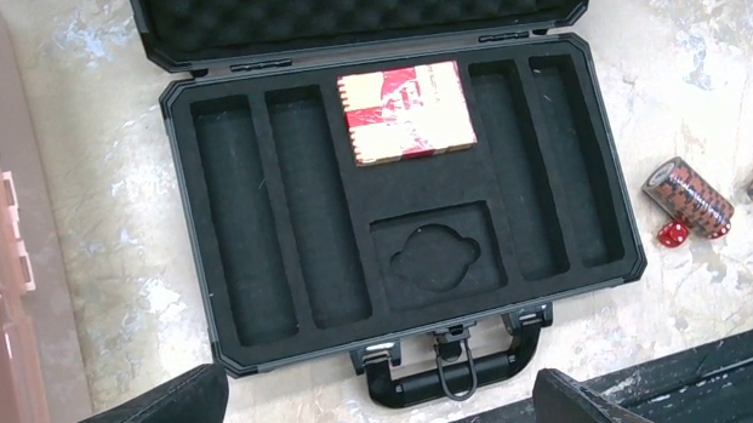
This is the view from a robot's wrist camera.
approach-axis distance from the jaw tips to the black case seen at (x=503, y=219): 222 mm
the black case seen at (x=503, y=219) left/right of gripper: Right
